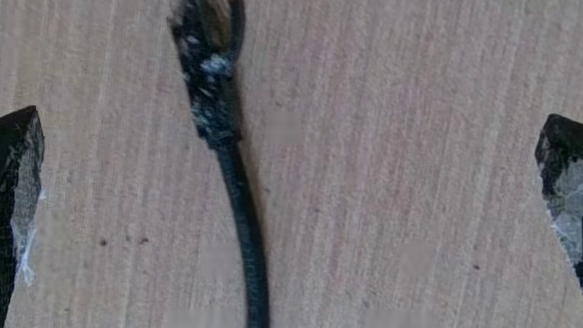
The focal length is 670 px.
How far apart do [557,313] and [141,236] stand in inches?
3.82

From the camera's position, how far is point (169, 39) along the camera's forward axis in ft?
0.48

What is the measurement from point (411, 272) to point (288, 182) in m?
0.04

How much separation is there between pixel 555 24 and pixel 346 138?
5.1 centimetres

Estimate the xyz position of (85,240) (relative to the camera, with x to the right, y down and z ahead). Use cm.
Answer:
(-4.8, 1.8, 15.3)

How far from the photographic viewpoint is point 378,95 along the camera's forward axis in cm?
15.0

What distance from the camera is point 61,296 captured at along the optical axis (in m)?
0.15

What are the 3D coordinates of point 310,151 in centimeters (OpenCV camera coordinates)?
(0.4, -0.3, 15.2)

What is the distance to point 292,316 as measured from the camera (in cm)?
15.8

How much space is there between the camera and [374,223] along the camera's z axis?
0.508ft

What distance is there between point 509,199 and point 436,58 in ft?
0.12

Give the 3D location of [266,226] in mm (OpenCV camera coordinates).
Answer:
(-6, 14, 154)

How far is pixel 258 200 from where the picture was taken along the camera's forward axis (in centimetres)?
15.3

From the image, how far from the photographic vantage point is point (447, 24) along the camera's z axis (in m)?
0.15

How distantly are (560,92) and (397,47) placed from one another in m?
0.04

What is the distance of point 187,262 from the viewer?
0.15m

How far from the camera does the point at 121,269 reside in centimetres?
15.5

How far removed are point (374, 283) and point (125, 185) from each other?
0.201 feet
